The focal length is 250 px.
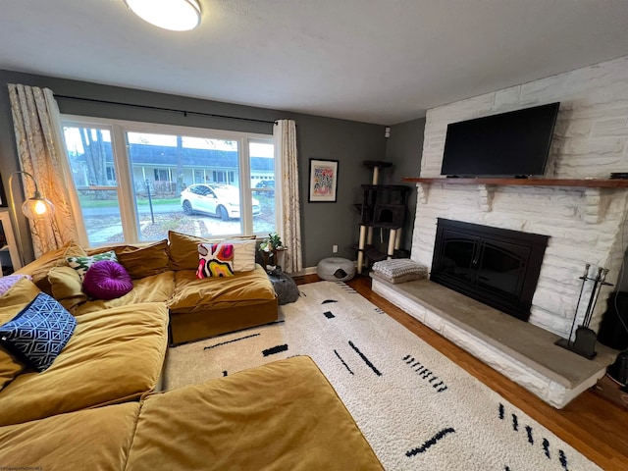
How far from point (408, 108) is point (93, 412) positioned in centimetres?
366

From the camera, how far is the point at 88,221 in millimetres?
2699

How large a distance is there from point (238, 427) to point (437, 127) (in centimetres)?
335

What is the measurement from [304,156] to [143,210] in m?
2.13

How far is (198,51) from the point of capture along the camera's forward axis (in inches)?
69.9

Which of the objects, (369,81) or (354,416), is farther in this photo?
(369,81)

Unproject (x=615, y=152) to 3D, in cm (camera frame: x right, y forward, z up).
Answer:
(215, 176, 59)

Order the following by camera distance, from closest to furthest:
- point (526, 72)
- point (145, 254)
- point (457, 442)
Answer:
point (457, 442) < point (526, 72) < point (145, 254)

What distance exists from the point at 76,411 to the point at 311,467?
1094mm

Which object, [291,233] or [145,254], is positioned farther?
[291,233]

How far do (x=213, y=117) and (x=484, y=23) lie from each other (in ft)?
8.82

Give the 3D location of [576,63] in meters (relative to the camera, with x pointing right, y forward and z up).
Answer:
(1.90, 1.79, 1.25)

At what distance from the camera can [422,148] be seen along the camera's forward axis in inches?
131

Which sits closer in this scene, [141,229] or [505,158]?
[505,158]

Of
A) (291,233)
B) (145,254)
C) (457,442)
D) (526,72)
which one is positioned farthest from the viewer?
(291,233)

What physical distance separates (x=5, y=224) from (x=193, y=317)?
188 centimetres

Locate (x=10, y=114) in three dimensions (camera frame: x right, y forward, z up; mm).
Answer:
(-2761, 2244, 1102)

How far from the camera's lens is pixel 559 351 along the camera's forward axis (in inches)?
71.4

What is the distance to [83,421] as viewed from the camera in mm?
1001

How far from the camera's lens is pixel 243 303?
2.29 meters

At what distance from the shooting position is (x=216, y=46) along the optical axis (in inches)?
67.2

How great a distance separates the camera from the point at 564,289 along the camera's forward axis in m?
2.01

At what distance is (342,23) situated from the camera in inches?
55.7
